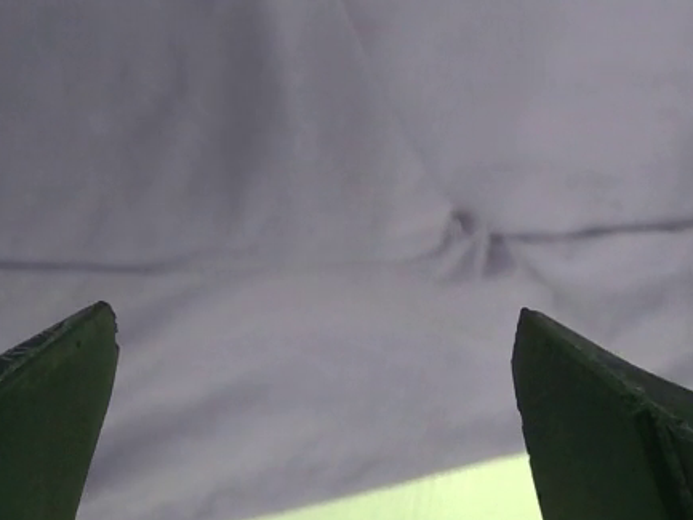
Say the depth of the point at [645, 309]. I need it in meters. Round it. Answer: Around 0.37 m.
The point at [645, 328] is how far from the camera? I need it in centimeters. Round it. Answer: Roughly 38 cm from the viewpoint.
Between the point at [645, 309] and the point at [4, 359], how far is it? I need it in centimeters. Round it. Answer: The distance is about 34 cm.
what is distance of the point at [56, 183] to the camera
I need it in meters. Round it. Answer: It's roughly 0.18 m from the lens.
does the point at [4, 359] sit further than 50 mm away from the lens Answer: Yes
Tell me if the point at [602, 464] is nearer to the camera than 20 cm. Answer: Yes
